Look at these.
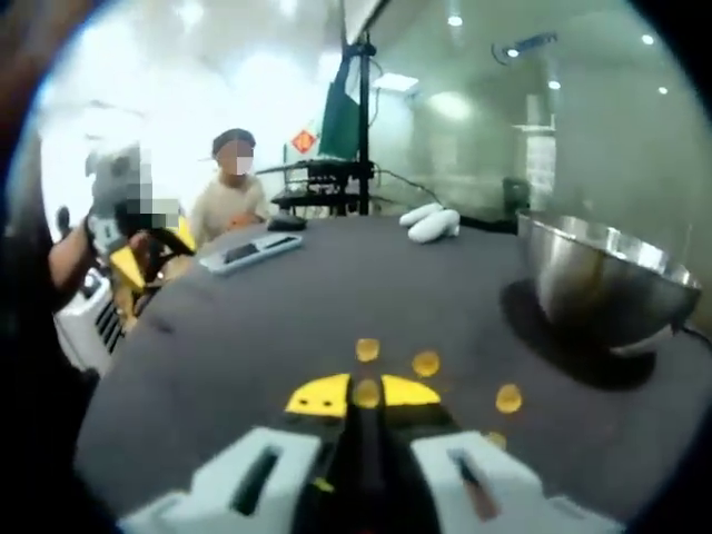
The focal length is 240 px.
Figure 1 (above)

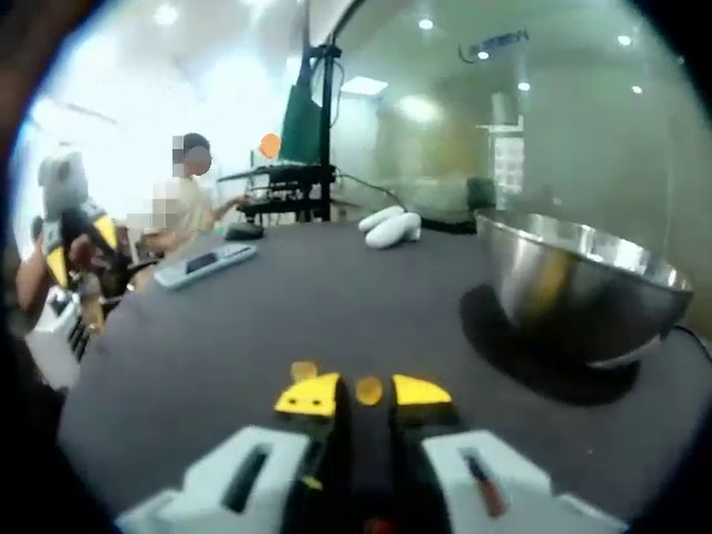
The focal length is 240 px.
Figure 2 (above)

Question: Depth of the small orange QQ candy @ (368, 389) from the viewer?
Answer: Its depth is about 11.7 centimeters.

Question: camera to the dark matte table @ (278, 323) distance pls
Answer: 17.8 centimeters.

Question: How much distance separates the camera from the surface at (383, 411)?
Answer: The surface at (383, 411) sits about 10.5 centimeters away.

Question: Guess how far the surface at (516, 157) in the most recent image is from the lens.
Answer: I'd say 40.6 centimeters.

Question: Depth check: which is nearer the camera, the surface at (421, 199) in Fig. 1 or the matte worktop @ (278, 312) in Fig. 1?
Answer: The matte worktop @ (278, 312) in Fig. 1 is closer to the camera.

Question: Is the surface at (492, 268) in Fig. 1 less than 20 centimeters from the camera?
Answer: Nope

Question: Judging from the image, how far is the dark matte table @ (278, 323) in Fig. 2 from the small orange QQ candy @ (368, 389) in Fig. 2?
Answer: Around 9.8 centimeters.

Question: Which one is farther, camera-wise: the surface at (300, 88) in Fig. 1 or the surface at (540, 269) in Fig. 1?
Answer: The surface at (300, 88) in Fig. 1 is further away.

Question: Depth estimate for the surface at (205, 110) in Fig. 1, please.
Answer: That's 263.3 centimeters.

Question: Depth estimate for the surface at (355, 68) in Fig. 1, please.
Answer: Roughly 63.6 centimeters from the viewpoint.

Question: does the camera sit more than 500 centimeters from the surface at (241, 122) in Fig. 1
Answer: Nope

